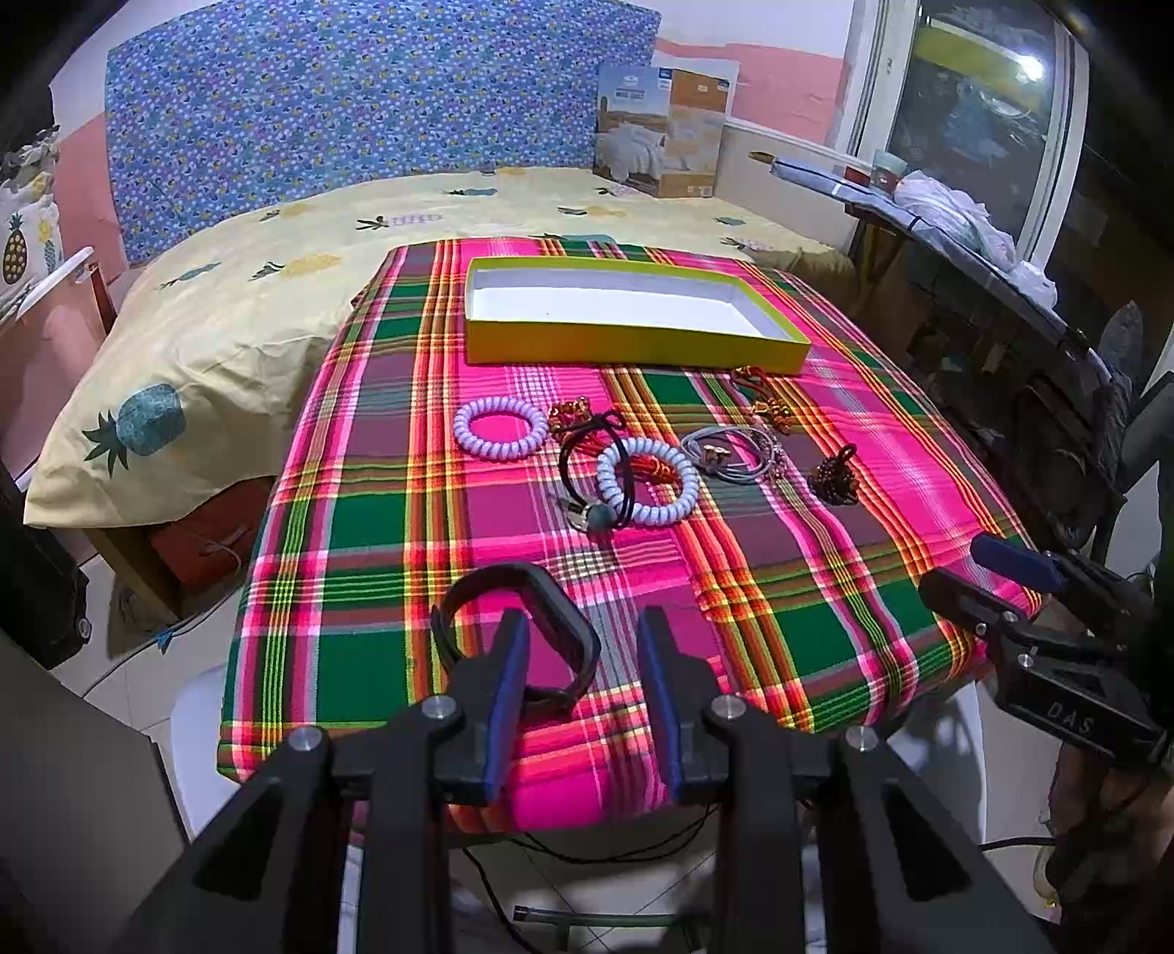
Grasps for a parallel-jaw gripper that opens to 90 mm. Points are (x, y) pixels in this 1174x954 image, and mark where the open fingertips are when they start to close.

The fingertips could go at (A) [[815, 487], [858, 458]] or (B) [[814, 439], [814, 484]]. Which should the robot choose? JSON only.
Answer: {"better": "A", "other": "slips"}

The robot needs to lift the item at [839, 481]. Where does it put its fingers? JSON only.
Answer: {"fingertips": [[812, 454], [868, 496]]}

